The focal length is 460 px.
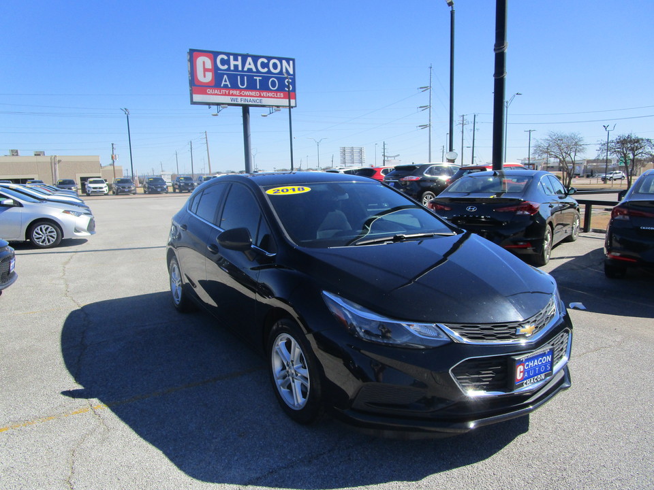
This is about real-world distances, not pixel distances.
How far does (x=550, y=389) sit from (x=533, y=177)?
6.10m

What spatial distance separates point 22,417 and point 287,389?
1.82 metres

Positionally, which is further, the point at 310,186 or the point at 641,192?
the point at 641,192

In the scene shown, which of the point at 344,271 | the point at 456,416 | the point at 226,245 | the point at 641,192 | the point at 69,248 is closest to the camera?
the point at 456,416

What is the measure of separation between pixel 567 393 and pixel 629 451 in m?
0.72

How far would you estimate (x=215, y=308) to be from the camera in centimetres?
421

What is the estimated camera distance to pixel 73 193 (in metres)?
20.4

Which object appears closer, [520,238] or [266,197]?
[266,197]

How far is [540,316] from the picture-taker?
8.99 feet

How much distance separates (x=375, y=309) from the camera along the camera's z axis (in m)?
2.57

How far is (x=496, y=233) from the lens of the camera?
7.15 m

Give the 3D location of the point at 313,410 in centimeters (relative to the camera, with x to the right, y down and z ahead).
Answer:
(-8, 102, 281)

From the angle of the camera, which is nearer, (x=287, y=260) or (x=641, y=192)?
(x=287, y=260)

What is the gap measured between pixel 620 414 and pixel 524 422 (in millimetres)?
699

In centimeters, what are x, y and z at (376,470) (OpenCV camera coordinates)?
(27, 126, 255)

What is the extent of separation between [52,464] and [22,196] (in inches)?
400

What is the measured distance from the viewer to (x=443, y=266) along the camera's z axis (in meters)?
3.06

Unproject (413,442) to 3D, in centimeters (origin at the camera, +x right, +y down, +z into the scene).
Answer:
(53, 121, 281)

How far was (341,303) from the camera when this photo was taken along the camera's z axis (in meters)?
2.66

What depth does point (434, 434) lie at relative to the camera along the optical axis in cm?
239

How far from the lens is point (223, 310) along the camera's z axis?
404cm

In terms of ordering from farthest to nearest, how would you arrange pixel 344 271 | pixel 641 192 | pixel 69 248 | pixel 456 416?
pixel 69 248 > pixel 641 192 > pixel 344 271 > pixel 456 416

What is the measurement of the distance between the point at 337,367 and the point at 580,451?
1527 mm
